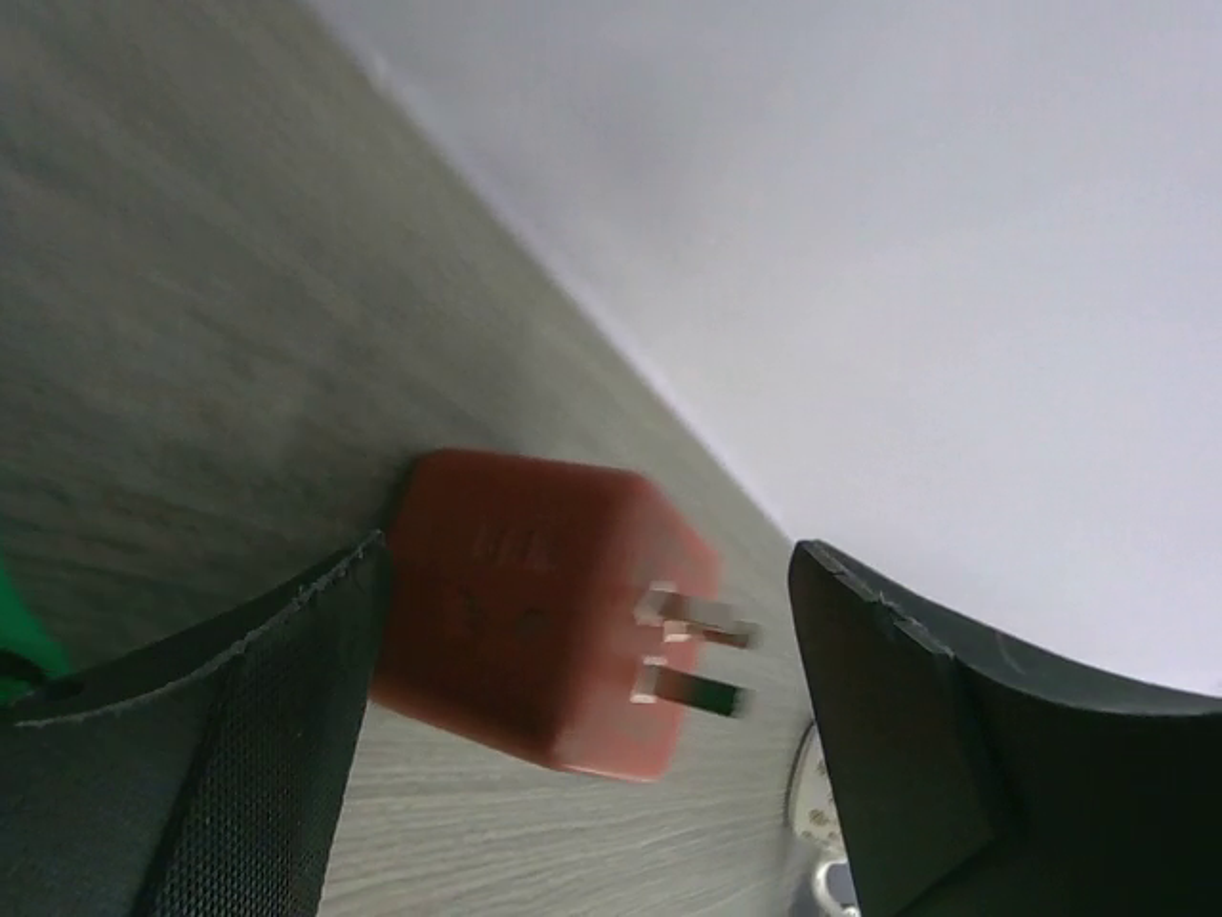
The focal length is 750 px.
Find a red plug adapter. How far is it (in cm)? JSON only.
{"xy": [545, 612], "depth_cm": 13.5}
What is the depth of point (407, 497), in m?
0.16
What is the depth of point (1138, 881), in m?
0.06
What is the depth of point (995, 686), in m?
0.08
